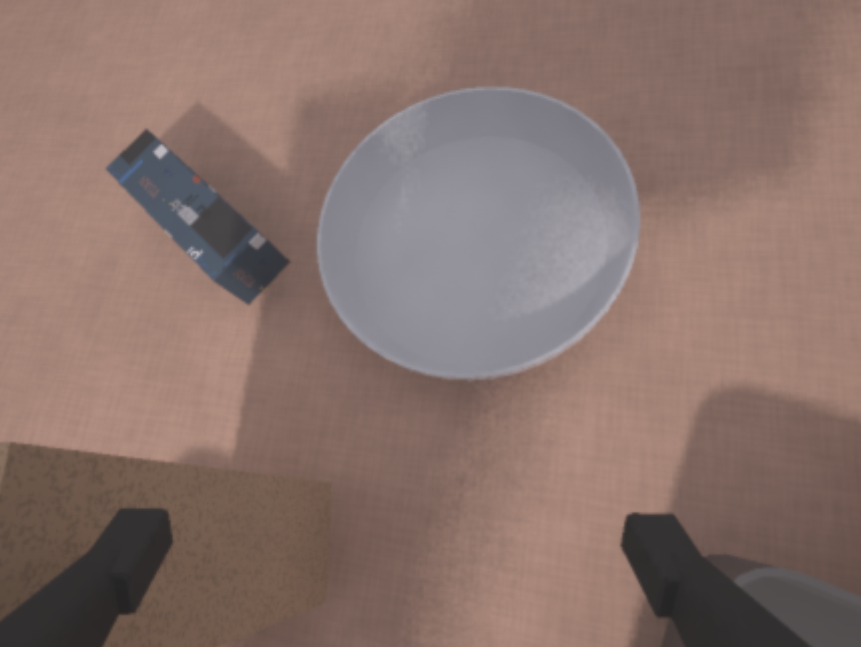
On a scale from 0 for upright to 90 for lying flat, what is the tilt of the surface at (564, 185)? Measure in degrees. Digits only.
90

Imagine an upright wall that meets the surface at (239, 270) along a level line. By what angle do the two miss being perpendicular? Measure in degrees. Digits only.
89

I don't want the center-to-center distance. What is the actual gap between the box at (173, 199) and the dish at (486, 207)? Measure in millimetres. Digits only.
23

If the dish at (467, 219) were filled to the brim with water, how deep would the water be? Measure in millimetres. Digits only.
21

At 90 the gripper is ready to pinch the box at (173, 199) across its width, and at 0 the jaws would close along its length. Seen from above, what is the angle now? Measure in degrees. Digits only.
44

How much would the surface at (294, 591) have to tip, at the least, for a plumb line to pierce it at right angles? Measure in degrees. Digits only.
90

